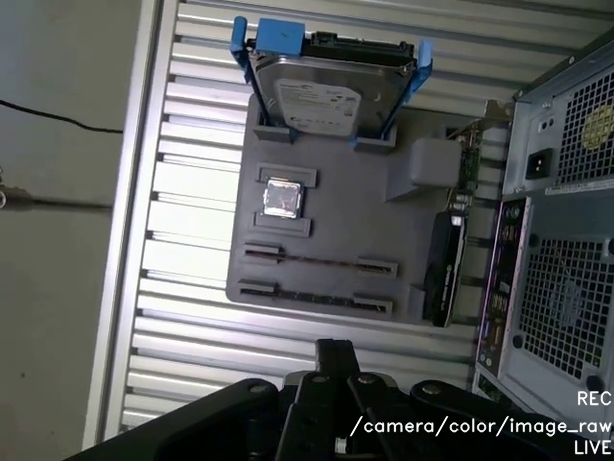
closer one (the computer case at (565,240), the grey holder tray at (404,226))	the computer case
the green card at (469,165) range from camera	30.2 cm
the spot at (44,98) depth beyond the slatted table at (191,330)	81.6 cm
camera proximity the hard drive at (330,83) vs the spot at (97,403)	the hard drive at (330,83)
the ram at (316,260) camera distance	36.7 cm
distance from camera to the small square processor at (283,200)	35.7 cm
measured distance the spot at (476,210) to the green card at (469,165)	8.8 cm
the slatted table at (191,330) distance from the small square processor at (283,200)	16.1 cm
